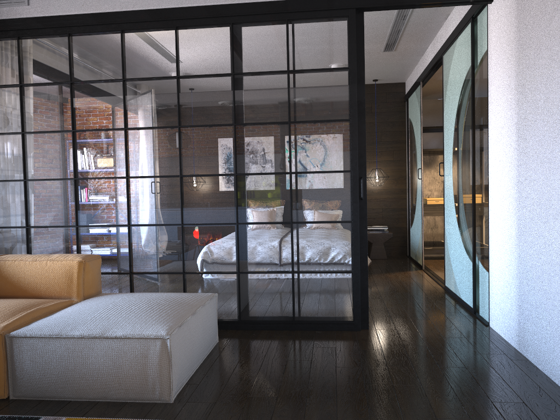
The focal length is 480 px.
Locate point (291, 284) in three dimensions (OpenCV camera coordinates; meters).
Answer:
(0.08, 0.54, 3.67)

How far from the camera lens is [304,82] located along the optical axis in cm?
359

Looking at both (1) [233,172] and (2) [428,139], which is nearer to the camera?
(1) [233,172]

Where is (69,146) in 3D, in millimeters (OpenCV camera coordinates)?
(-1653, -526, 3812)

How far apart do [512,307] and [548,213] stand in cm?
83

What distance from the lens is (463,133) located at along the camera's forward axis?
4247 mm

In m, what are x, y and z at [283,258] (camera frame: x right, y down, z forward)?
(0.02, 0.34, 3.66)

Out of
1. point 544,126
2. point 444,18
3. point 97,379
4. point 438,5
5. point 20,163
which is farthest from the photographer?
point 444,18

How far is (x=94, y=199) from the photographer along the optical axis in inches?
150

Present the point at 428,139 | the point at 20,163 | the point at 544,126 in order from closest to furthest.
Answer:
the point at 544,126, the point at 20,163, the point at 428,139

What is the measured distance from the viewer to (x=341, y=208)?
11.8 feet

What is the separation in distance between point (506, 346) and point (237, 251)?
1.97 m

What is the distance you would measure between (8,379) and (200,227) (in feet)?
5.33

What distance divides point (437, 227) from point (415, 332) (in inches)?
172

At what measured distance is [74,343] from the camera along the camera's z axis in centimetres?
246

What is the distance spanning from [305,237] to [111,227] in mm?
1524

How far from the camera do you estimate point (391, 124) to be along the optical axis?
25.1ft

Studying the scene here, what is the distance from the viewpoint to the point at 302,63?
3585mm

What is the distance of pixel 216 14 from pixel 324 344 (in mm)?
2519

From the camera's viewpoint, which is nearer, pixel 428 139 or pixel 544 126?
pixel 544 126

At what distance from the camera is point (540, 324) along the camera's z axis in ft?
9.03

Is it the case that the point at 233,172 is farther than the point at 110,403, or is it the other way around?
the point at 233,172

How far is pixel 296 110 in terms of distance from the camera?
361cm
